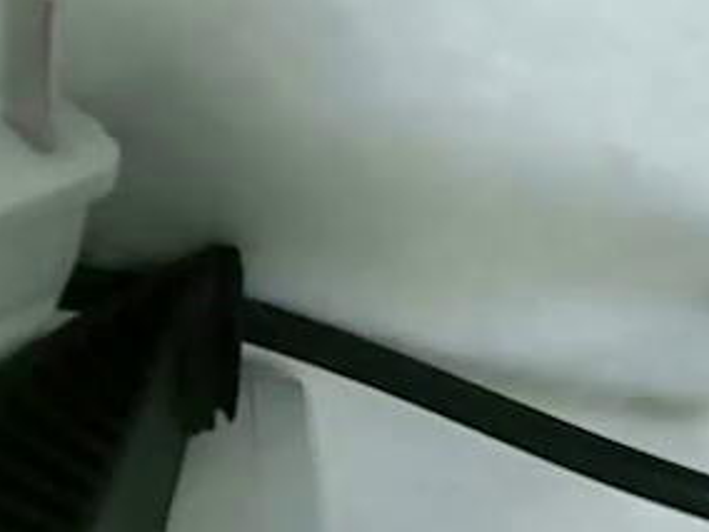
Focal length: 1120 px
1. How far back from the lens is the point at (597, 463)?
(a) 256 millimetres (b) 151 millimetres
(b)
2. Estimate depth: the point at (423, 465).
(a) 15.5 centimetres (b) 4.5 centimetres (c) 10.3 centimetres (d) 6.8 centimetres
(a)
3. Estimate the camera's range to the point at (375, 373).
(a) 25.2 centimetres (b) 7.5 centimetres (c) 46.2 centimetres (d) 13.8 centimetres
(d)
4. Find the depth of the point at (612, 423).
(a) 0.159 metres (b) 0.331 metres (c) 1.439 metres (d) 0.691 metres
(a)
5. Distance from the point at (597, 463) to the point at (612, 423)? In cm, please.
1.0 centimetres.
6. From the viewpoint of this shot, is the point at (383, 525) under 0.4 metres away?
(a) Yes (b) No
(a)
